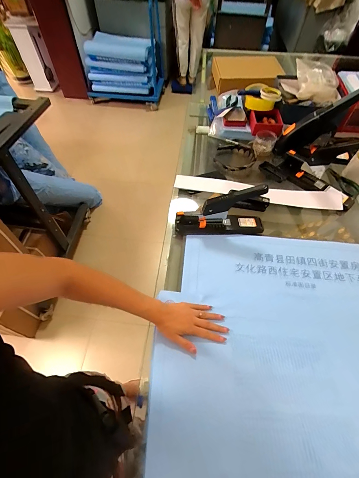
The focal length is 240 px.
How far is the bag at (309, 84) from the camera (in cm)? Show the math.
Endpoints: (279, 81), (338, 81)
True span ≈ 27.4 cm
Span in the image = 338 - 279 = 59 px
Depth = focal length × true span / span in the image = 240 × 27.4 / 59 = 111.5 cm
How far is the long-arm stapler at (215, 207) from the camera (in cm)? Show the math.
Endpoints: (174, 223), (261, 221)
True span ≈ 26.3 cm
Span in the image = √((261 - 174)² + (223 - 221)²) = 87 px
Depth = focal length × true span / span in the image = 240 × 26.3 / 87 = 72.6 cm
